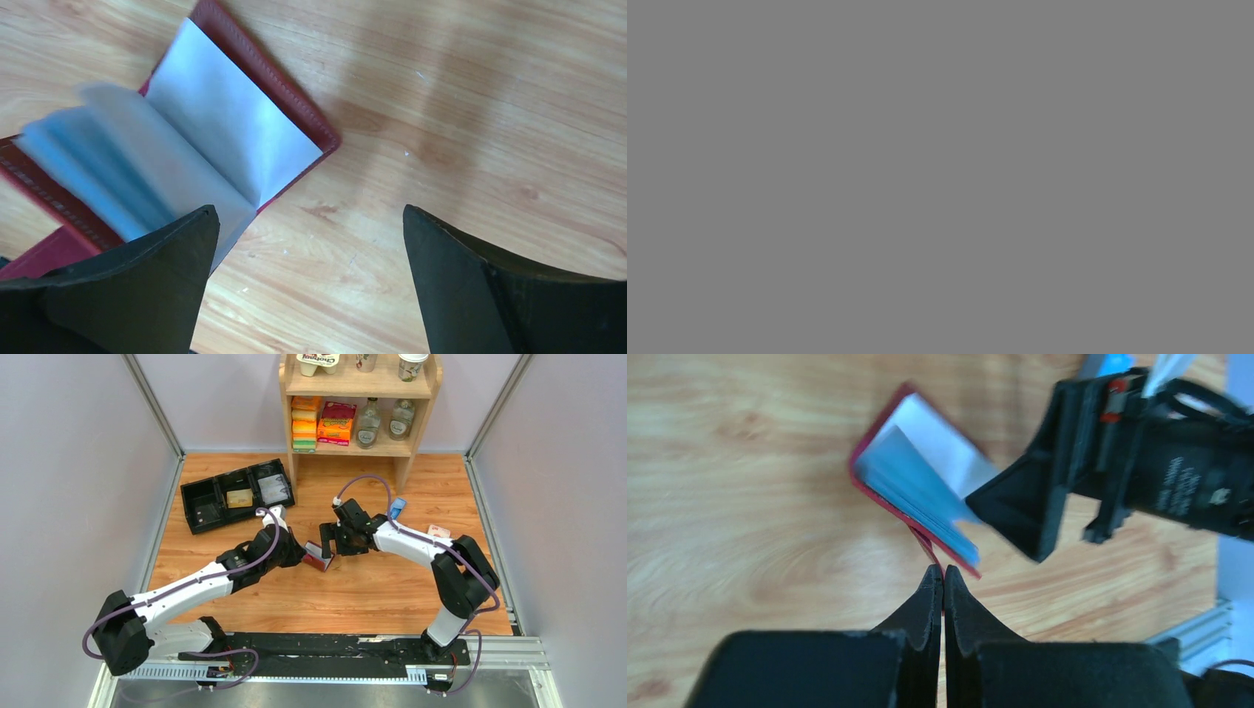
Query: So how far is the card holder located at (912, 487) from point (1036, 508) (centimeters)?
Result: 10.9 centimeters
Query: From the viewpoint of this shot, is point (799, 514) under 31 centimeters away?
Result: yes
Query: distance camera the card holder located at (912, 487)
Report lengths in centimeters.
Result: 26.0 centimeters
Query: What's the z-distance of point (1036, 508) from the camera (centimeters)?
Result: 19.3 centimeters
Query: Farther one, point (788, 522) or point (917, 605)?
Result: point (788, 522)
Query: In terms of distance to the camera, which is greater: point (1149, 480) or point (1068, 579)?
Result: point (1068, 579)
